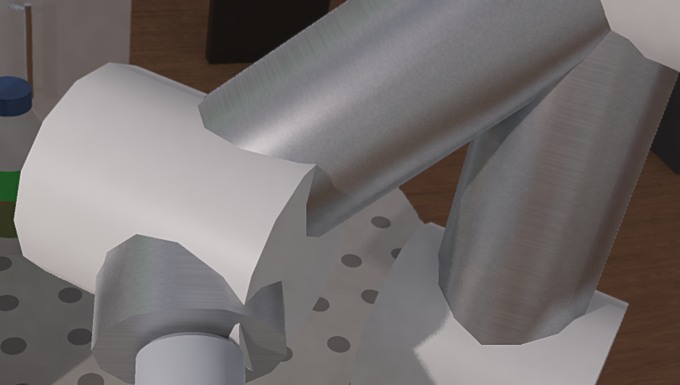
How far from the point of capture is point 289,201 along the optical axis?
411mm

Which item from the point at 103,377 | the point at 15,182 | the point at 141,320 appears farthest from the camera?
the point at 15,182

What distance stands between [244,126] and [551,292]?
0.553 ft

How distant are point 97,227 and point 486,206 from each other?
17.6cm

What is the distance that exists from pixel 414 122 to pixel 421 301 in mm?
126

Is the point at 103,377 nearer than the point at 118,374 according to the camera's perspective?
No

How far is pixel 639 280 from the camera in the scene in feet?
7.160

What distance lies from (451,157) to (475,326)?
1984mm

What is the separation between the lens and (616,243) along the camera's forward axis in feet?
7.484

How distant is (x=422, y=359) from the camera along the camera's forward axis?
0.513 meters

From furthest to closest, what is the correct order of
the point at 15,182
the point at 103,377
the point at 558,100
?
the point at 15,182 → the point at 103,377 → the point at 558,100

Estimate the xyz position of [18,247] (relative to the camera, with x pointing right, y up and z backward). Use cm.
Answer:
(-22.3, -3.8, -71.5)

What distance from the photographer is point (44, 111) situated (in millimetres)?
1707

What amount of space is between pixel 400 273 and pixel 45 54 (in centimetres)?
126.2

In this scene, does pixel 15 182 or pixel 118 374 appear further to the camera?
pixel 15 182

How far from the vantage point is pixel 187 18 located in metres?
2.861

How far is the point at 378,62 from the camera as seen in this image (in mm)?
415

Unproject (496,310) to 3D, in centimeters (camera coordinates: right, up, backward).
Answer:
(7.5, -5.7, -49.4)

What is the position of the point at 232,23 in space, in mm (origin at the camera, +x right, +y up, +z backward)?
(-272, 428, -2616)

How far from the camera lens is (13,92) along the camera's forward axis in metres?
0.667

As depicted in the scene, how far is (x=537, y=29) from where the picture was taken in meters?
0.411

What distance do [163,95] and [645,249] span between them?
1.984m
